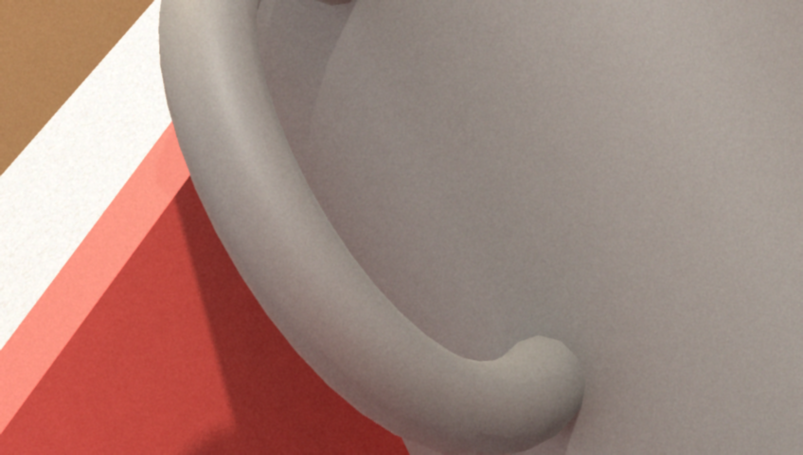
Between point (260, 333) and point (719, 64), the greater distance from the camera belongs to point (260, 333).
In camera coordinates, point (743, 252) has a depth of 0.233 meters.
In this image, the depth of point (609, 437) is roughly 0.236 meters.
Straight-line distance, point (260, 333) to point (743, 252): 0.093 meters.
